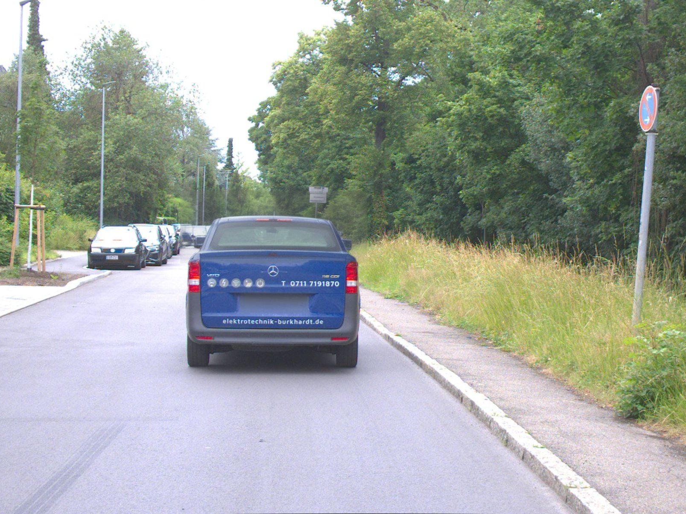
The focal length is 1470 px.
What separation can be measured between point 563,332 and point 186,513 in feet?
26.8

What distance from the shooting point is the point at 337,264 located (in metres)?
14.9

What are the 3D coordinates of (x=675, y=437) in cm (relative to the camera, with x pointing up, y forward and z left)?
(-137, 1121, -254)

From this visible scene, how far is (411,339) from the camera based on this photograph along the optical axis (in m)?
21.6

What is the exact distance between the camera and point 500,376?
15992mm

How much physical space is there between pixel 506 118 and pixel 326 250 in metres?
34.9

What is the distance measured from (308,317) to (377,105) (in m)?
52.5

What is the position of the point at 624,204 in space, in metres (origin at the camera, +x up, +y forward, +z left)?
(1.35, 38.10, -7.31)

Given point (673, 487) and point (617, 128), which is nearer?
point (673, 487)

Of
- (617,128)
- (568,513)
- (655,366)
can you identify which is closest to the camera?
(568,513)

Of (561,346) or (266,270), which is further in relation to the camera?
(561,346)

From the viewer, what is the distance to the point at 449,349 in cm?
1998

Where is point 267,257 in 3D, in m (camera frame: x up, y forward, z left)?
(-0.01, 14.77, 0.76)

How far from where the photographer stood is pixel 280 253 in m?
14.8

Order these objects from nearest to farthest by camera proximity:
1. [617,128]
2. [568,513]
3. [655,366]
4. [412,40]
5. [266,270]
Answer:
1. [568,513]
2. [655,366]
3. [266,270]
4. [617,128]
5. [412,40]

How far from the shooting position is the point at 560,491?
8758 mm

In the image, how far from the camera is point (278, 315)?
49.0ft

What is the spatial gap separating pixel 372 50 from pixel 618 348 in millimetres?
53083

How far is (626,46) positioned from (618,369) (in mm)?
22497

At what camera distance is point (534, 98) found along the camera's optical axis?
160 ft

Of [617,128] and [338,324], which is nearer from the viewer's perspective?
[338,324]

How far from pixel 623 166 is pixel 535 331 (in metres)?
16.9

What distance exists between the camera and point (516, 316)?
20201 millimetres
